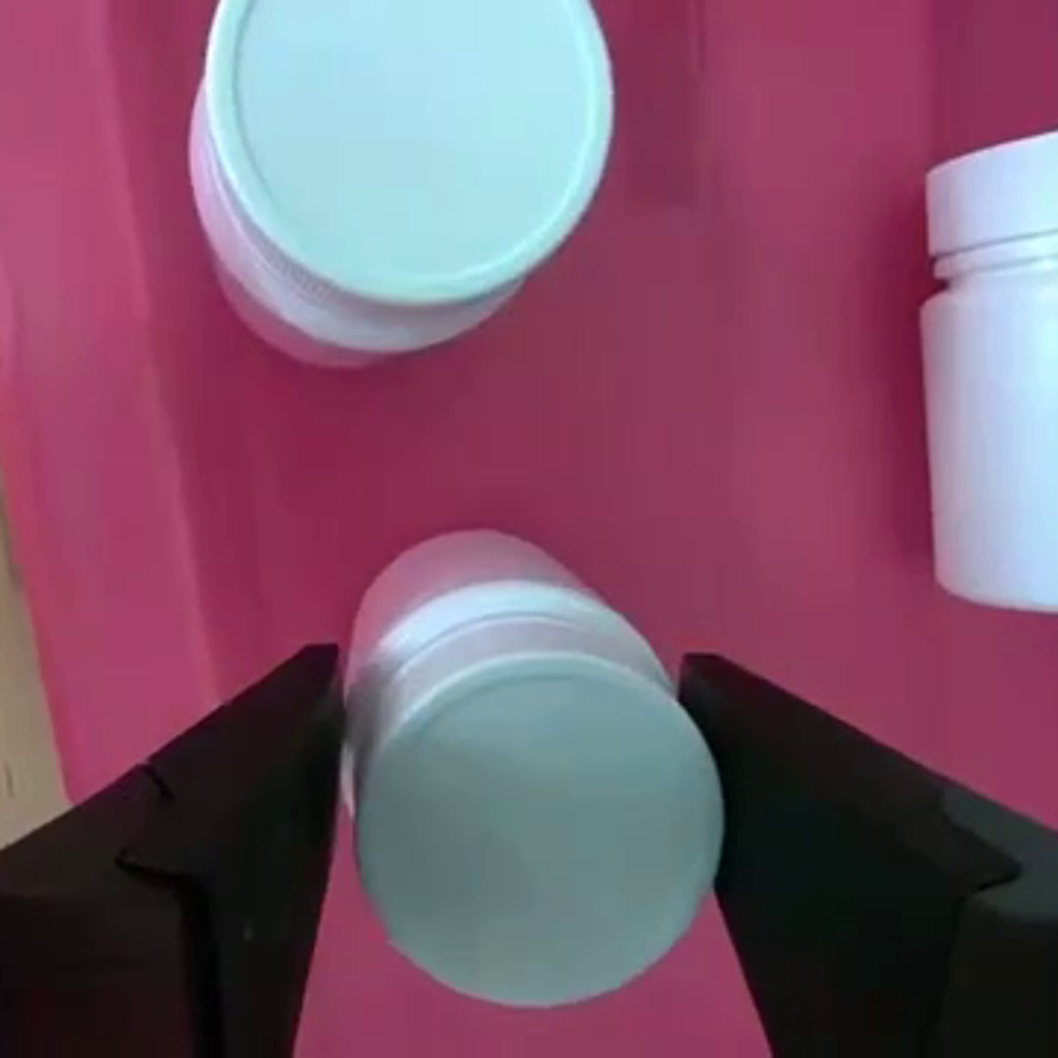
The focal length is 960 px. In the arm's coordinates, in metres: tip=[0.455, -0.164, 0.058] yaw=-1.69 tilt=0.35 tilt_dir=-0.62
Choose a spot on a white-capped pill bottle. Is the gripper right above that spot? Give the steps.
White-capped pill bottle: pixel (527, 771)
Going straight down, the gripper lands at: (527, 703)
Gap right in the image: about -0.005 m
Gap up in the image: about -0.003 m
Image right, in the arm's axes = (cos(yaw), sin(yaw)) = (cos(-1.69), sin(-1.69)) = (-0.119, -0.993)
Image up, in the arm's axes = (-sin(yaw), cos(yaw)) = (0.993, -0.119)
Move = gap right * image right + gap up * image up = -0.005 * (-0.119, -0.993) + (-0.003) * (0.993, -0.119) = (-0.002, 0.005) m
New position = tip + move = (0.455, -0.164) + (-0.002, 0.005) = (0.453, -0.159) m
Distance to move = sqrt((-0.002)^2 + 0.005^2) = 0.005 m
Lined up (within 0.02 m)? 0.005 < 0.02, so yes
